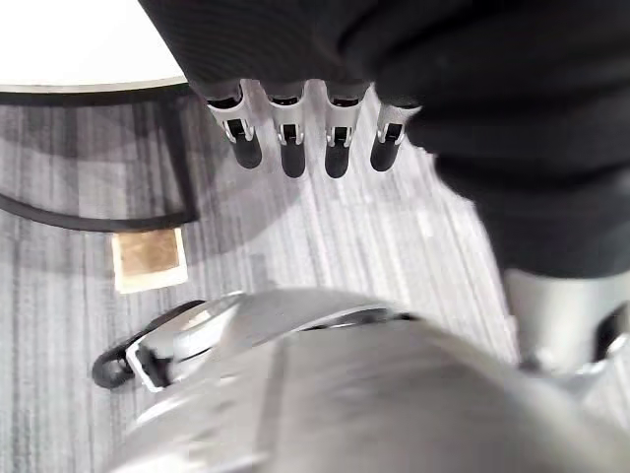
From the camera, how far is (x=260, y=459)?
96mm

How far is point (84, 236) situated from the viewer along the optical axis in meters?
0.527

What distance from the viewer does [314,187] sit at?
662 millimetres

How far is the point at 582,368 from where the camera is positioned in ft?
0.411

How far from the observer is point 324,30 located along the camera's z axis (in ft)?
0.205

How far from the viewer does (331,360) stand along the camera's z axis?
13.5cm

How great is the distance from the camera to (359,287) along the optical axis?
0.627m

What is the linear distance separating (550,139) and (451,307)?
694 mm

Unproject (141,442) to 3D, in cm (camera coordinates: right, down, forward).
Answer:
(-7.2, 7.8, 11.8)

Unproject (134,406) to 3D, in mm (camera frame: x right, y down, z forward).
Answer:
(-305, 260, 482)

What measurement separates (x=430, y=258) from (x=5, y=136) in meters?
0.873

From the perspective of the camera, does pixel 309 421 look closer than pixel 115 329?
Yes

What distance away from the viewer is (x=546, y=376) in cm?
13.0

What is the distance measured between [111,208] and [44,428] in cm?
35.8

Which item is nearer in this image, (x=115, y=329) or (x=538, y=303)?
(x=538, y=303)

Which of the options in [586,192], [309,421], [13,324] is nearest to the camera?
[586,192]

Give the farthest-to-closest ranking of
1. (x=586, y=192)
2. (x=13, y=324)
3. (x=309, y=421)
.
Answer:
1. (x=13, y=324)
2. (x=309, y=421)
3. (x=586, y=192)

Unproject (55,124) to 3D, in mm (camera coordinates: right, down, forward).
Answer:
(-491, -222, 545)

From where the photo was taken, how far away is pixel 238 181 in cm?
61.0

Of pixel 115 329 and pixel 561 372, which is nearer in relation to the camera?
pixel 561 372

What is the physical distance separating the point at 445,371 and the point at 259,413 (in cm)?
7.4

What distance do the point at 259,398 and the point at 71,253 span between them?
0.571 m

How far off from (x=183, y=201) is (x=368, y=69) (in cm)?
57.8
